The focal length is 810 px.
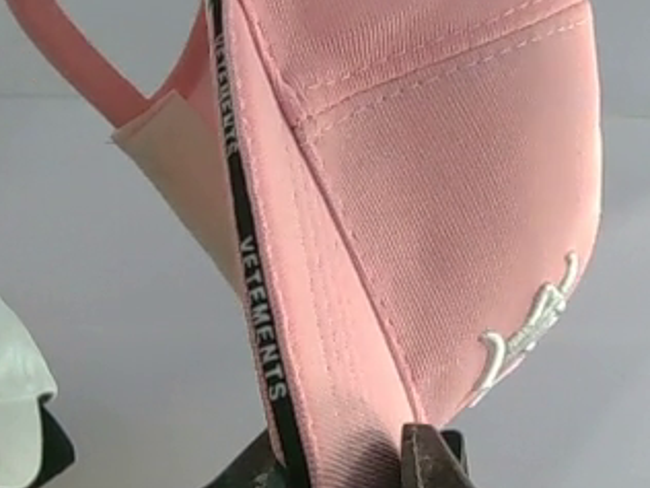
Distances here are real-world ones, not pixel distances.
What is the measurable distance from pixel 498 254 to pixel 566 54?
4.3cm

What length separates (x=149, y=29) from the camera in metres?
0.768

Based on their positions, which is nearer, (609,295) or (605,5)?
(605,5)

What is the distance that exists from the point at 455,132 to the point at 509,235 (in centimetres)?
2.5

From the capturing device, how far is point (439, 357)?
16.6cm

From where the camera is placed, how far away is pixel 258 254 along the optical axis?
5.14 inches

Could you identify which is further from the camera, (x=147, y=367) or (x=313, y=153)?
(x=147, y=367)

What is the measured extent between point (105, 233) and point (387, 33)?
704 millimetres

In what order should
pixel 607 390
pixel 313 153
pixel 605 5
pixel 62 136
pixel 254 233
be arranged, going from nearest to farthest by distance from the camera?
pixel 254 233
pixel 313 153
pixel 605 5
pixel 607 390
pixel 62 136

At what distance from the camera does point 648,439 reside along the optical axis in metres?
0.756

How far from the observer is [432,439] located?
0.421 feet

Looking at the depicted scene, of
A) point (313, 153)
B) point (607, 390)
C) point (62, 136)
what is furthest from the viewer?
point (62, 136)

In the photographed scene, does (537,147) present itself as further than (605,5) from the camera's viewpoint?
No

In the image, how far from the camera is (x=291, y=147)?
151mm

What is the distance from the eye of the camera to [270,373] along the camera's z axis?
12.4 cm

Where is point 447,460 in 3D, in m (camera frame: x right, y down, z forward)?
(0.018, 0.032, 0.116)

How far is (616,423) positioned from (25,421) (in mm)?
540

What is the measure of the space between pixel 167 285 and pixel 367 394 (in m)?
0.690

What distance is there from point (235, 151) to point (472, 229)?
0.182 feet

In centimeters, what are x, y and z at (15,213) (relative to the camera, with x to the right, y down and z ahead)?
(-30.2, -2.8, 82.4)

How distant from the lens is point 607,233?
83.4cm

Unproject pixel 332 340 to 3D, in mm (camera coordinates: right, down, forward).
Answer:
(1, 17, 137)

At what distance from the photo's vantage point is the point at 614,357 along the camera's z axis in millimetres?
786
